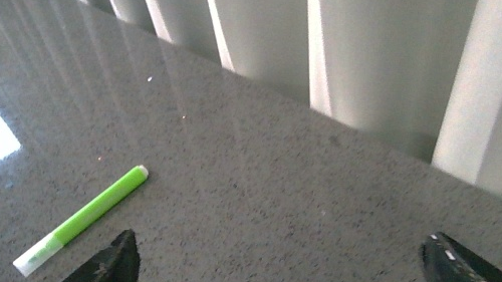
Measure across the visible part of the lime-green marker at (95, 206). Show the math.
Physical span ≈ 13.2 cm
Opposite edges: (19, 269), (144, 168)
Span in pixels = √((144 − 19)² + (269 − 168)²) = 161 px
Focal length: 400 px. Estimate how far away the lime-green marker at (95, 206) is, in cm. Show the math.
Depth = focal length × physical span / span in pixels = 400 × 13.2 / 161 = 32.8 cm
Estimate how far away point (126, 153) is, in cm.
41.5
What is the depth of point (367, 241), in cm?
29.6
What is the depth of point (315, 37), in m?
0.35
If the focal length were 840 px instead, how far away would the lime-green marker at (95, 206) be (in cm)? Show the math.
Depth = focal length × physical span / span in pixels = 840 × 13.2 / 161 = 68.9 cm
